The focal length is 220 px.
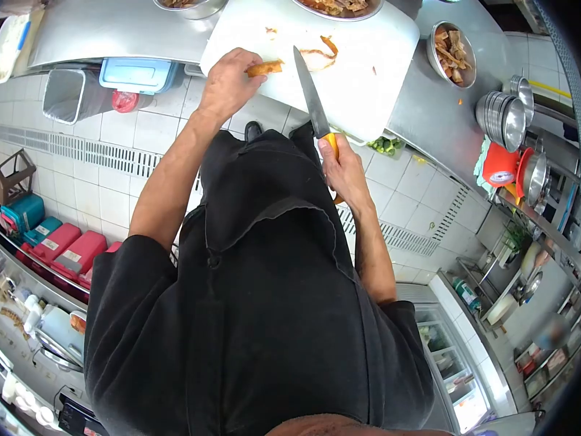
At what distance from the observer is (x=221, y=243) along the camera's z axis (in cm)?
25.6

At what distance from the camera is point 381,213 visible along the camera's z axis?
5.386ft

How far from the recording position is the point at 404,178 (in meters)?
1.476

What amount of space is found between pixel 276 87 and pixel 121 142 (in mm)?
1334

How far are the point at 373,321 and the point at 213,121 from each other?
35.2 cm

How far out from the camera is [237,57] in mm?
266

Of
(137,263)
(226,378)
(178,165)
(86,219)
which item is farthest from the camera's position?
(86,219)

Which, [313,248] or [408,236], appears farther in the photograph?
[408,236]

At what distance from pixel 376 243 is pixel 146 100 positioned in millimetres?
1358

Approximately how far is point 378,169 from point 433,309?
174.0cm

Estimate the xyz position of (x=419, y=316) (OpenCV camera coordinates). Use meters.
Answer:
(1.598, 1.185, 2.190)

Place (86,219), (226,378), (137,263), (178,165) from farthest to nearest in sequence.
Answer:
1. (86,219)
2. (178,165)
3. (137,263)
4. (226,378)

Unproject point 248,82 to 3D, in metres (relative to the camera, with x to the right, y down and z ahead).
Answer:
(-0.063, -0.219, 0.307)

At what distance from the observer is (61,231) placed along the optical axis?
1.304 metres

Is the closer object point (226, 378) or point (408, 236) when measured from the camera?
point (226, 378)

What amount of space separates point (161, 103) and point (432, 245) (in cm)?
258.2

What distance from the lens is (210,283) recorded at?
203 millimetres

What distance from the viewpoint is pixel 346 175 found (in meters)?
0.359

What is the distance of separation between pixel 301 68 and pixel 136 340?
18.14 inches

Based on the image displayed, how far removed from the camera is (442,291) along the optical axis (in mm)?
2027

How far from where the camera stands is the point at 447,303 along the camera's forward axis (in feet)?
6.285

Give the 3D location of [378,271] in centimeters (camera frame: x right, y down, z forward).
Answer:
(16.0, 9.7, 37.6)

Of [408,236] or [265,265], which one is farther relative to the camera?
[408,236]
